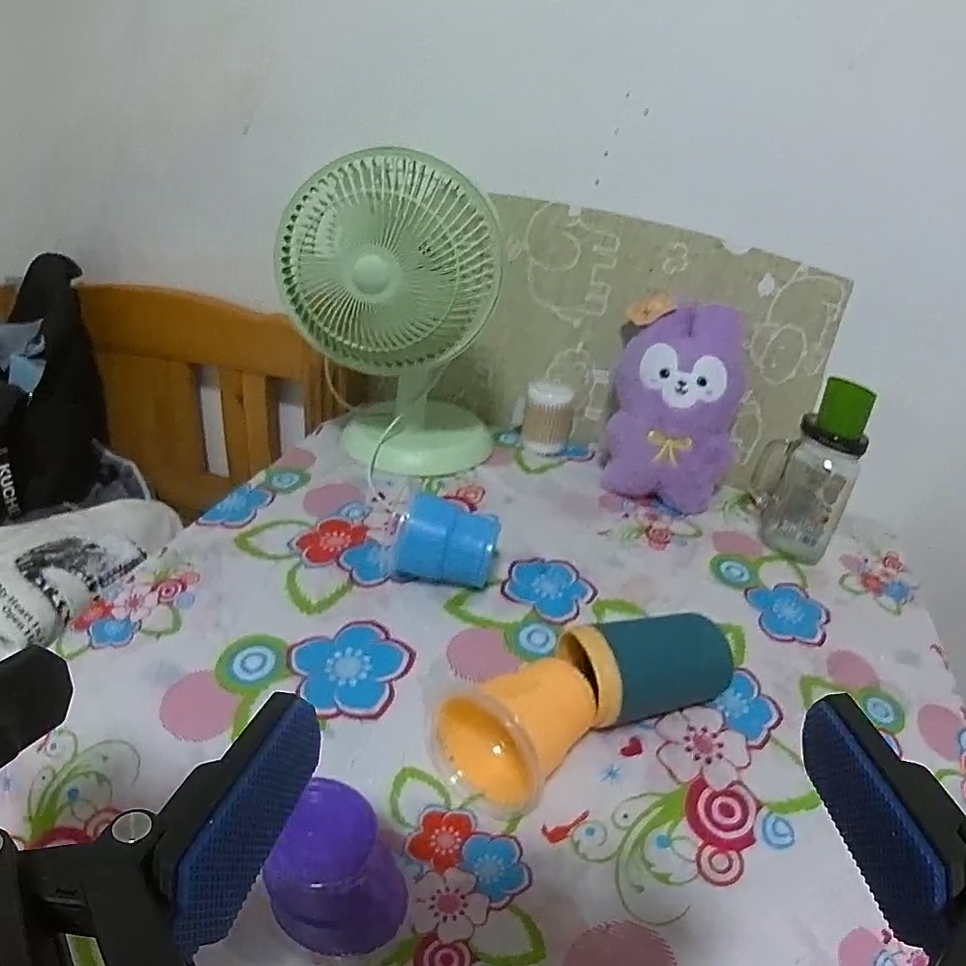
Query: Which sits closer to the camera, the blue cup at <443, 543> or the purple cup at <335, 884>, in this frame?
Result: Comparing the blue cup at <443, 543> and the purple cup at <335, 884>, the smaller distance from the camera belongs to the purple cup.
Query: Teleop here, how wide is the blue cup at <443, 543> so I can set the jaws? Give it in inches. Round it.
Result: The breadth of the blue cup at <443, 543> is about 3 in.
